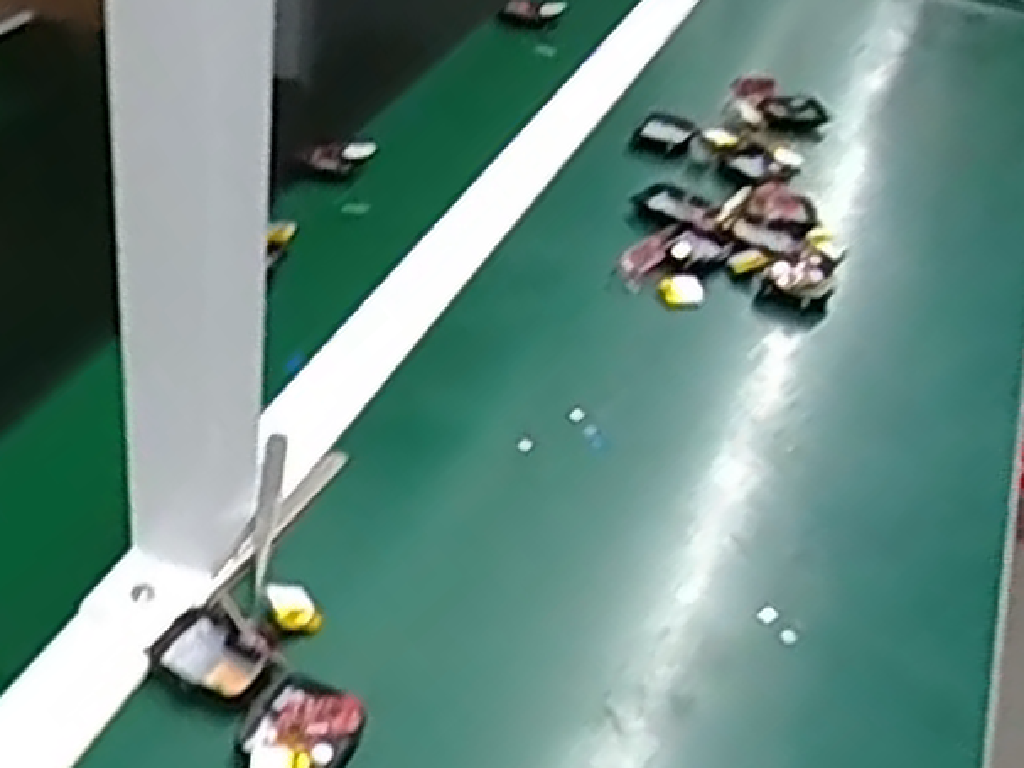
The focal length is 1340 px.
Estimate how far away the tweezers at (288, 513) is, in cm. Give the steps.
Edges: (341, 450), (213, 594)
True size across the line of sight ≈ 8.2 cm
Apparent size = √((341 - 213)² + (594 - 450)²) = 193 px
Distance from the camera = focal length × true size / apparent size = 1340 × 8.2 / 193 = 56.9 cm
